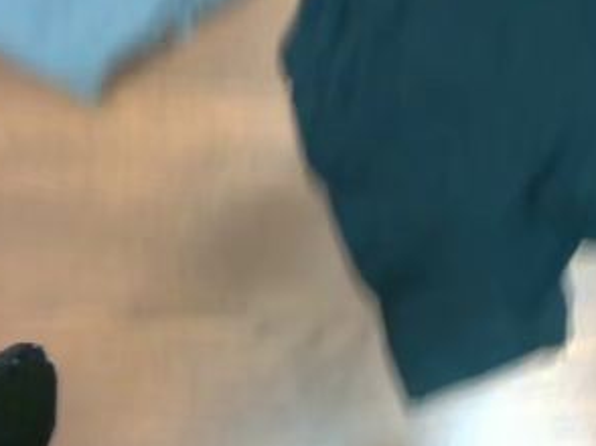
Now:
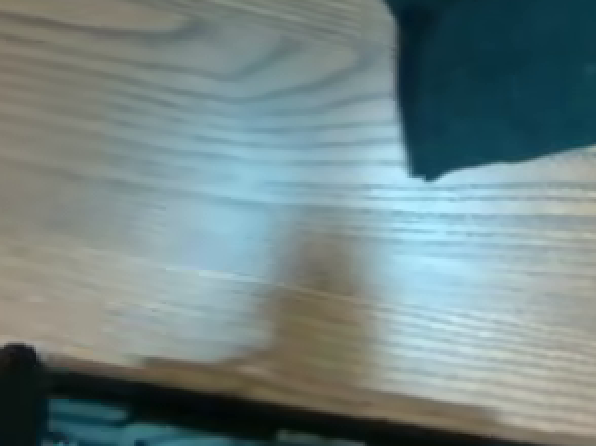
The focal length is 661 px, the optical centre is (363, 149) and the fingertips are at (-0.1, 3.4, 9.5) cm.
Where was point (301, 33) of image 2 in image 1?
[327, 320]
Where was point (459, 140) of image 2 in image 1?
[433, 369]
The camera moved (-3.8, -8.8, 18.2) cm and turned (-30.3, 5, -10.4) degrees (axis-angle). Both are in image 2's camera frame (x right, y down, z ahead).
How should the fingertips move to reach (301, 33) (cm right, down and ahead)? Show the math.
In image 1: (327, 320)
Lens distortion: small
Without the rotation = (327, 320) rotated by (30.3, -5, 10.4) degrees = (269, -52)
Parallax in y = -52 - 33 = -85 px
Pixels from centre = -52 - 149 = -201 px
Depth = (focal length * move down - pixels from centre * move ahead) / parallax = (661 * (-8.8) - (-201) * 18.2) / (-85) = (-5816.8 - (-3658.2)) / (-85) = -2158.6 / (-85) = 25.4 cm
Right of the camera = (x - centre x) * depth / focal length = (301 - 363) * 25.4 / 661 = -2.4 cm
Down from the camera = (y - centre y) * depth / focal length = (33 - 149) * 25.4 / 661 = -4.5 cm
Offset = (right, down, depth) - fingertips = (-2.4, -4.5, 25.4) - (-0.1, 3.4, 9.5) = (-2.3, -7.9, 15.9) cm
Would closing now pinch that exact spot? no
